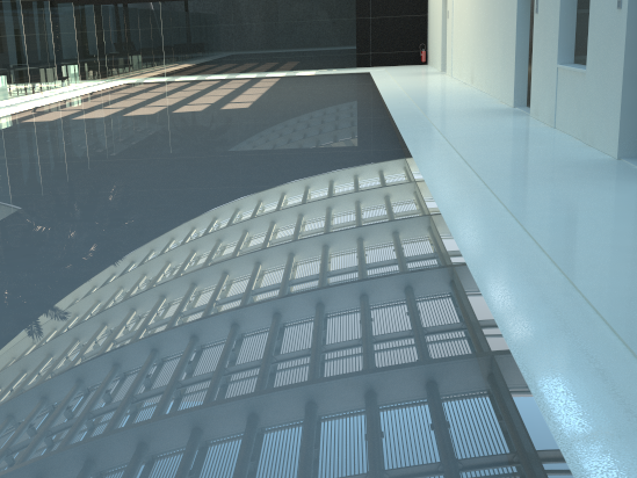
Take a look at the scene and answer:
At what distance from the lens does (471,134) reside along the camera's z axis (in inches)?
592

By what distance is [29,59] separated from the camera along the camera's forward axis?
1139 inches

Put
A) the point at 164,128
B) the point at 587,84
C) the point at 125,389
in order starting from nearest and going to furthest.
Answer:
1. the point at 125,389
2. the point at 587,84
3. the point at 164,128

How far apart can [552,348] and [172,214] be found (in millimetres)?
5180

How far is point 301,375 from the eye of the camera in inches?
194

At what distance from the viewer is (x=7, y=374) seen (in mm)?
5063

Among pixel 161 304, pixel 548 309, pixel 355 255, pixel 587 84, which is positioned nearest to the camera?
pixel 548 309

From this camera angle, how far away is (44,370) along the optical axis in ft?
16.7

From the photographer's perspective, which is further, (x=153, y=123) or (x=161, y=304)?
(x=153, y=123)

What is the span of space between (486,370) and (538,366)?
26cm

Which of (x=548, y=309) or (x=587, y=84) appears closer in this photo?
(x=548, y=309)

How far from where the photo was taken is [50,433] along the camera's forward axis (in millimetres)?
4255

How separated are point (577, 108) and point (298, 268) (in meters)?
7.83

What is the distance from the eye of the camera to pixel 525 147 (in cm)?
1316

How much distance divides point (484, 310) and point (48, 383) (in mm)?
2563

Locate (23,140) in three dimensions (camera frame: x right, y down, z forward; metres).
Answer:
(-5.01, -1.66, 17.29)

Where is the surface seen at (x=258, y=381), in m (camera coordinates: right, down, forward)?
(-0.29, 0.69, 4.86)

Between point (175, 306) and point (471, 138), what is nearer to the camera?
point (175, 306)

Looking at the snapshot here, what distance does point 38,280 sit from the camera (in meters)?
7.11

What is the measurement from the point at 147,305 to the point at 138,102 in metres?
20.2

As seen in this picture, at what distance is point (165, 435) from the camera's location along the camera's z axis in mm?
4198

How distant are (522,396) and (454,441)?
63 cm

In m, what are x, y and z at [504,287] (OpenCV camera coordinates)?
(1.16, 0.31, 6.46)
